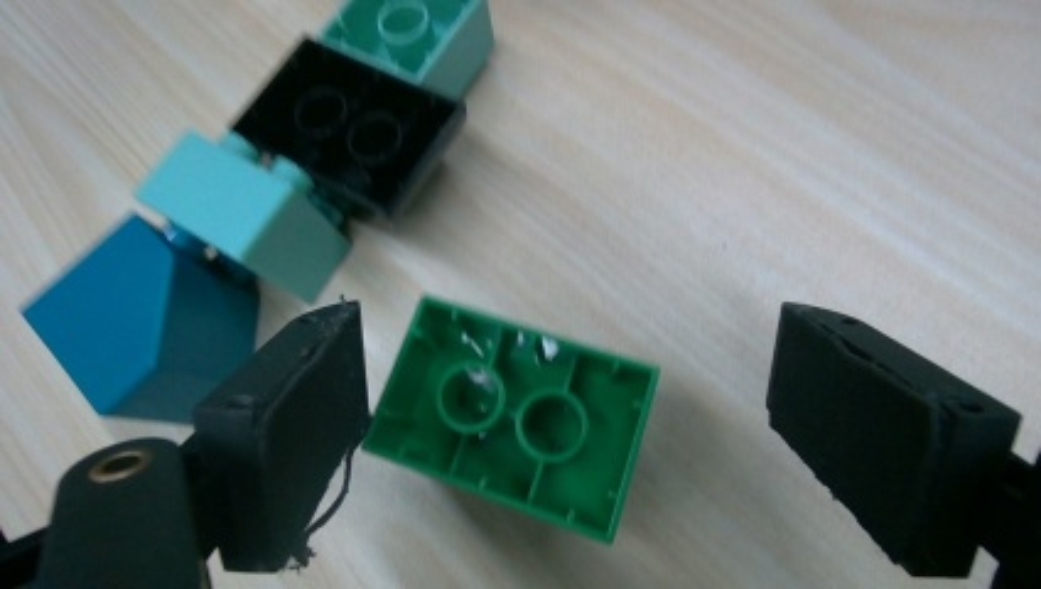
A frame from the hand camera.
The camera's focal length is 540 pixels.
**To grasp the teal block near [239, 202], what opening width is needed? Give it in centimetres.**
~2.4 centimetres

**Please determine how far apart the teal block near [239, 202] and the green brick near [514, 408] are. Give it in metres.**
~0.070 metres

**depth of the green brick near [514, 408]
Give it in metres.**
~0.103 metres

